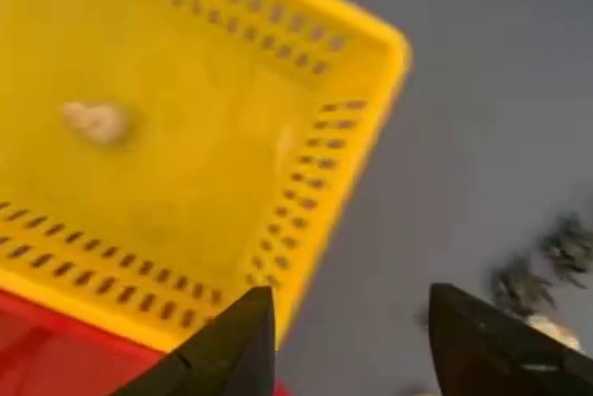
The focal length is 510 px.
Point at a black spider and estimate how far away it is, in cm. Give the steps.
Location: (573, 247)
Endpoints: (556, 231), (592, 268)
Size in pixels = sqrt((592 - 556)^2 + (268 - 231)^2) = 52 px
Physical size: about 2.4 cm
Distance from the camera = focal length * physical size / size in pixels = 510 * 2.4 / 52 = 23.5 cm
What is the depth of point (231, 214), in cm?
20.5
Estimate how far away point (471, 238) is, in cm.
22.3
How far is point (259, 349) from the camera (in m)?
0.09
